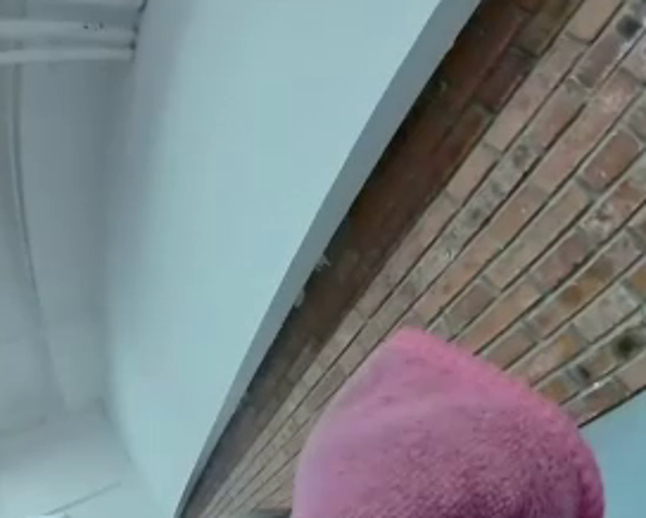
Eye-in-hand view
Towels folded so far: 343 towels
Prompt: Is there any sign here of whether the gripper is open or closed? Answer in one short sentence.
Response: No gripper fingers can be clearly seen, so I can't tell whether it is open or closed.

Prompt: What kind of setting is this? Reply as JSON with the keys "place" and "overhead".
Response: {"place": "indoors", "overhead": "pale ceiling"}

Prompt: Of the surface at (252, 336) and the surface at (176, 196), which sits deeper in the scene? Reply in plain English.
Response: The surface at (176, 196), by depth.

Prompt: Answer this for the image: the pink cloth at (435, 452) closer to the camera than the surface at (210, 200)?
Response: Yes.

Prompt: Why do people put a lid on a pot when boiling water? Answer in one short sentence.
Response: A lid traps the heat, so the water boils sooner.

Prompt: Please compute the straight-line distance between the pink cloth at (435, 452) and the surface at (17, 471). Reply in plain English.
Response: It's about 4.846 m.

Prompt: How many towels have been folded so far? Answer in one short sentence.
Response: So far, 343 towels have been folded.

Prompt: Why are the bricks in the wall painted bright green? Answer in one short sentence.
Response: The bricks aren't bright green; they are reddish-brown and tan.

